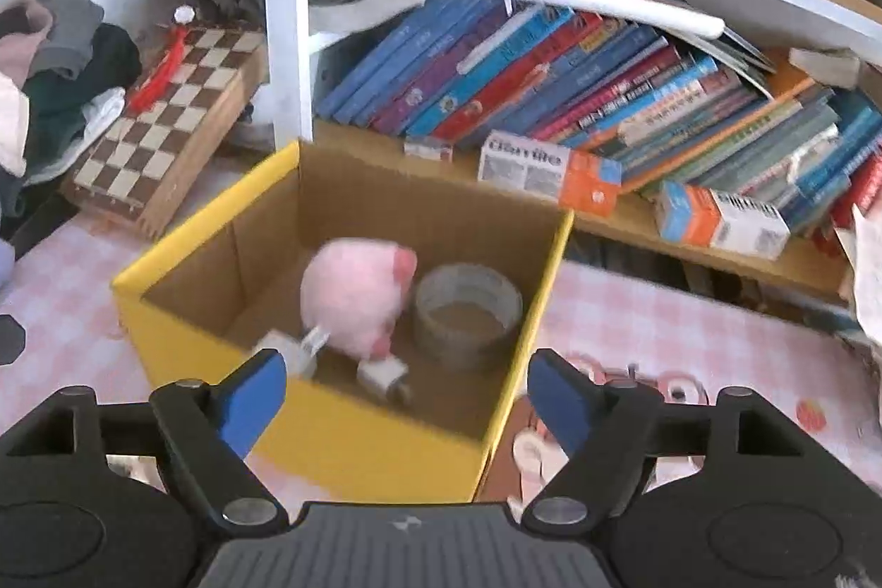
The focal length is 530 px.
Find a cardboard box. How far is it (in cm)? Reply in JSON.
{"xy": [219, 280], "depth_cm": 38.4}
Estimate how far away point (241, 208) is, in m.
0.385
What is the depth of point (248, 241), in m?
0.408
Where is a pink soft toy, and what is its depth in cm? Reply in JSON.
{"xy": [356, 284], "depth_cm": 34.6}
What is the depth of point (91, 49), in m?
0.548
